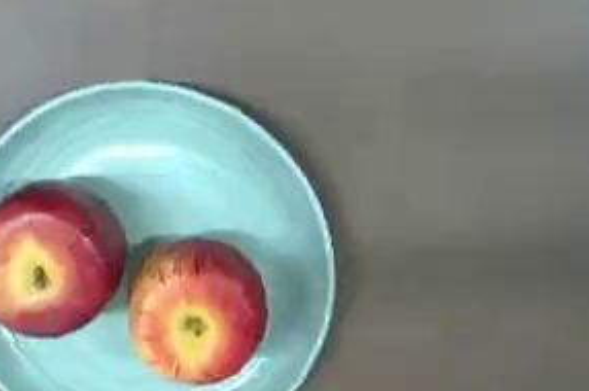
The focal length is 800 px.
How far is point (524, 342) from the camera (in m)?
0.42
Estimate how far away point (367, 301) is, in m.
0.42
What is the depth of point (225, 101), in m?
0.42
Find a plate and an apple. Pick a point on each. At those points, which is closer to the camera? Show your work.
Plate: pixel (182, 163), depth ≈ 41.7 cm
Apple: pixel (200, 293), depth ≈ 36.9 cm
Depths: 36.9 < 41.7
Closer: apple
